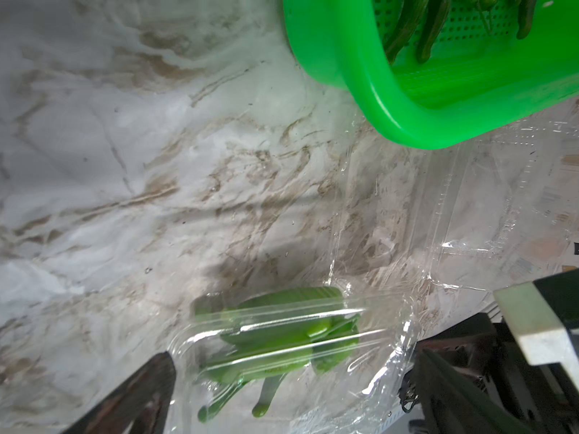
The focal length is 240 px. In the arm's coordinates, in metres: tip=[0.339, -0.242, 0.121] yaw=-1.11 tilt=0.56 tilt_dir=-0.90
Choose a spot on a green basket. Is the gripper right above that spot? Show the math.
Green basket: pixel (503, 92)
Where the gripper would land: (221, 253)
Offset right in the picture ~ 0.146 m
Offset up in the picture ~ 0.098 m
Picture right, in the arm's axes = (cos(yaw), sin(yaw)) = (cos(-1.11), sin(-1.11)) = (0.445, -0.896)
Picture up, in the arm's axes = (-sin(yaw), cos(yaw)) = (0.896, 0.445)
Move = offset right * picture right + offset up * picture up = 0.146 * (0.445, -0.896) + 0.098 * (0.896, 0.445) = (0.153, -0.087) m
Target = tip + move = (0.339, -0.242) + (0.153, -0.087) = (0.492, -0.329) m
Distance to move = sqrt(0.153**2 + (-0.087)**2) = 0.176 m
Lined up (within 0.02 m)? 0.176 >= 0.02, so no
